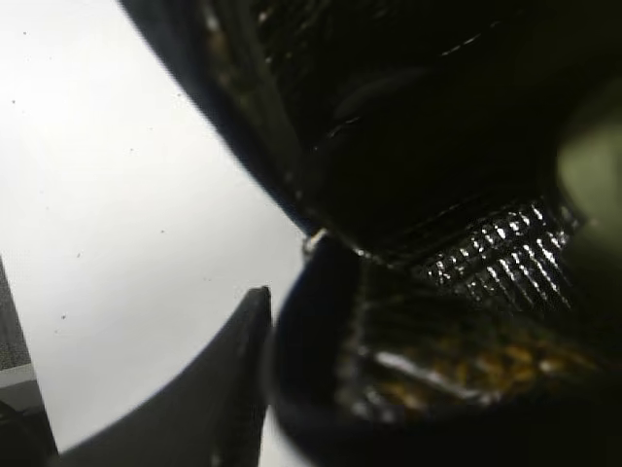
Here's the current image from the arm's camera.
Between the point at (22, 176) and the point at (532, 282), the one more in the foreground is the point at (532, 282).
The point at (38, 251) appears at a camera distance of 8.4in.
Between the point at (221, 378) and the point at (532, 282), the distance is 5.0in.
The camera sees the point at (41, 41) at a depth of 10.4in.
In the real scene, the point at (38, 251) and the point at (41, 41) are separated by 4.9in, point to point.
